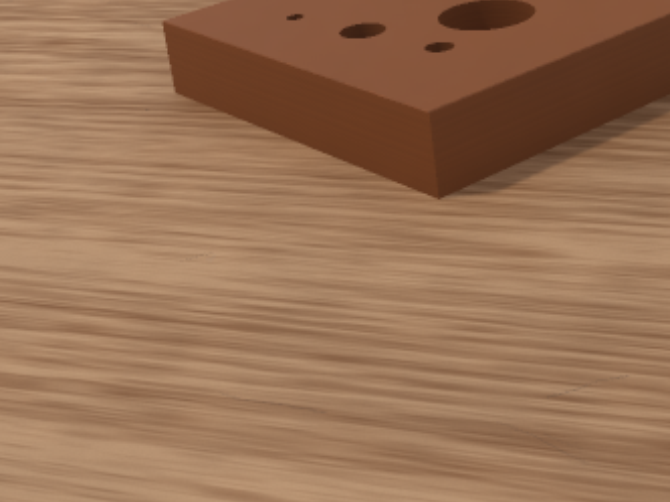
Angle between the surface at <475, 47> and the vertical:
90 deg
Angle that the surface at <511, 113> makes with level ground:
90 deg
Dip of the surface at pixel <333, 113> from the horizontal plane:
90 deg
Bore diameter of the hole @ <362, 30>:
2 centimeters
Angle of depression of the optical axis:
26 deg
